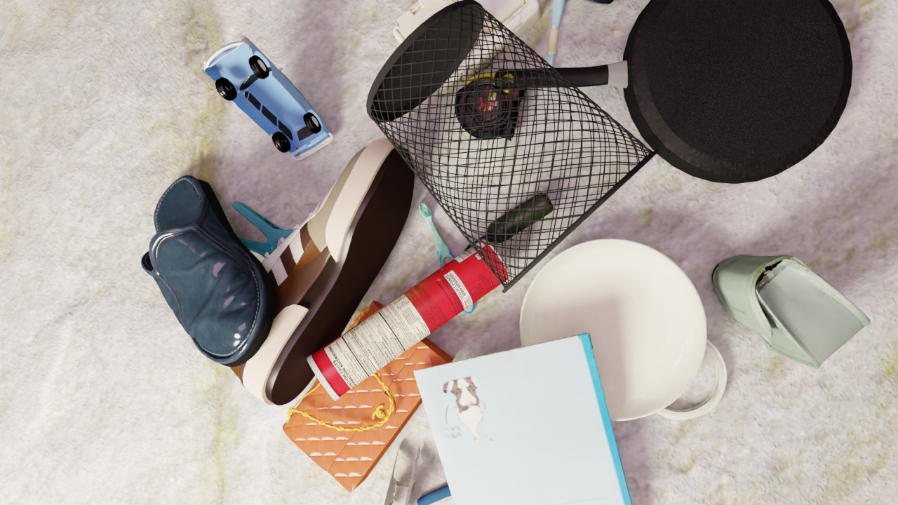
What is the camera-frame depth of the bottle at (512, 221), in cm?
69.1
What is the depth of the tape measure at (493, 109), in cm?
69.0
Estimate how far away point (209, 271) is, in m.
0.61
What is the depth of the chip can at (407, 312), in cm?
65.0
